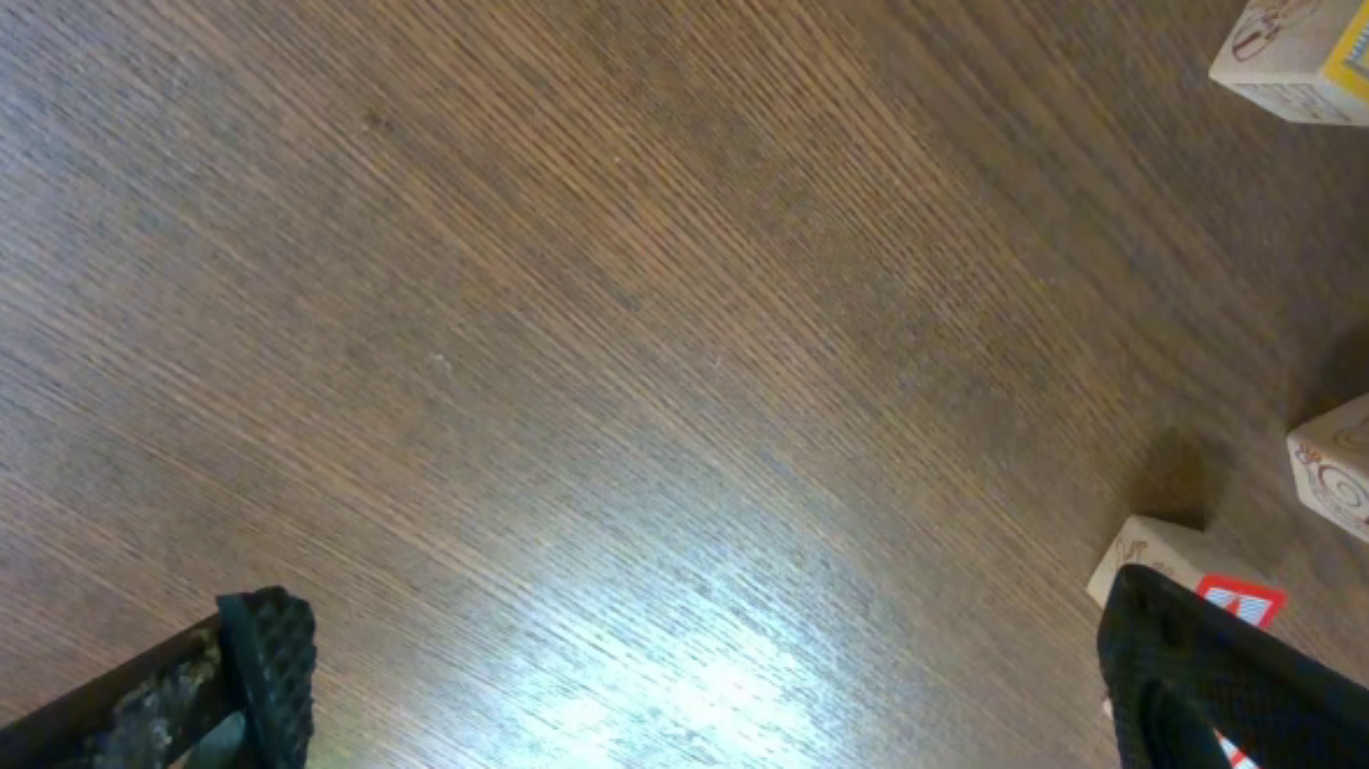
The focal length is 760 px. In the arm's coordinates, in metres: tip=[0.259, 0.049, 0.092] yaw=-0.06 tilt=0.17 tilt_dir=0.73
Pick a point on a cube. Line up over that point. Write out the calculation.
Cube: at (1156, 544)
Where the gripper would land: (633, 356)
Offset right in the picture ≈ 0.158 m
Offset up in the picture ≈ -0.063 m
Picture right, in the arm's axes = (cos(yaw), sin(yaw)) = (cos(-0.06), sin(-0.06)) = (0.998, -0.060)
Picture up, in the arm's axes = (-sin(yaw), cos(yaw)) = (0.060, 0.998)
Move = offset right × picture right + offset up × picture up = 0.158 × (0.998, -0.060) + (-0.063) × (0.060, 0.998) = (0.154, -0.072) m
New position = tip + move = (0.259, 0.049) + (0.154, -0.072) = (0.413, -0.023) m
Length of the move = √(0.154² + (-0.072)²) = 0.170 m
Lined up before moving (within 0.02 m)? 0.170 ≥ 0.02, so no
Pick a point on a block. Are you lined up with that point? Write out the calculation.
Block: at (1358, 451)
Where the gripper would land: (633, 356)
Offset right in the picture ≈ 0.203 m
Offset up in the picture ≈ -0.028 m
Picture right, in the arm's axes = (cos(yaw), sin(yaw)) = (cos(-0.06), sin(-0.06)) = (0.998, -0.060)
Picture up, in the arm's axes = (-sin(yaw), cos(yaw)) = (0.060, 0.998)
Move = offset right × picture right + offset up × picture up = 0.203 × (0.998, -0.060) + (-0.028) × (0.060, 0.998) = (0.201, -0.040) m
New position = tip + move = (0.259, 0.049) + (0.201, -0.040) = (0.460, 0.009) m
Length of the move = √(0.201² + (-0.040)²) = 0.205 m
Lined up (within 0.02 m)? 0.205 ≥ 0.02, so no
